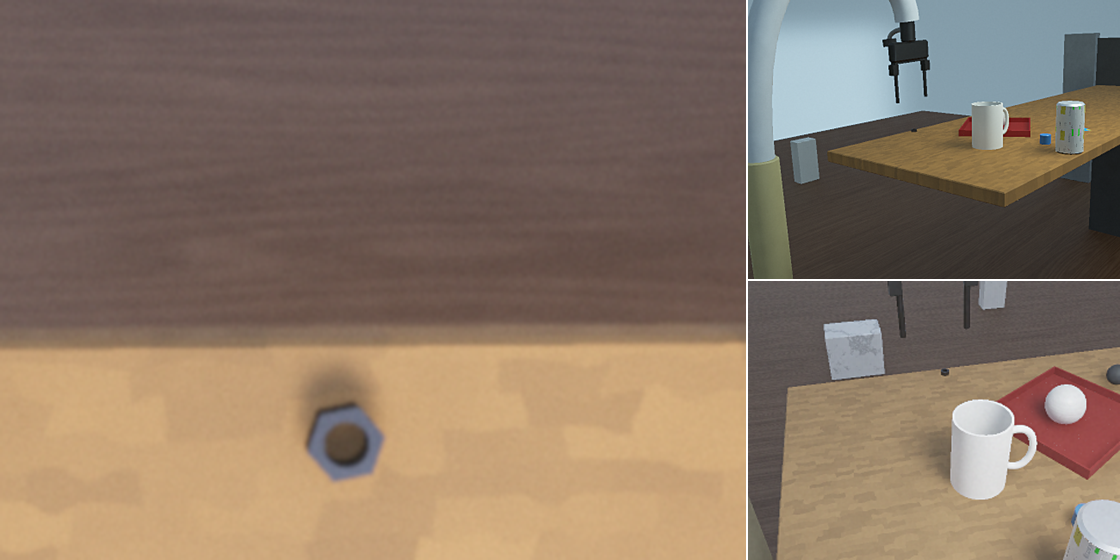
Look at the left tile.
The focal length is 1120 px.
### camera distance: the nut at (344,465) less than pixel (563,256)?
Yes.

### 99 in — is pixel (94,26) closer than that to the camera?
Yes.

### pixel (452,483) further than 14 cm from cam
Yes.

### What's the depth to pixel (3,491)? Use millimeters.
Approximately 256 mm.

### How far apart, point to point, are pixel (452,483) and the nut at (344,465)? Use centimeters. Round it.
Approximately 3 cm.

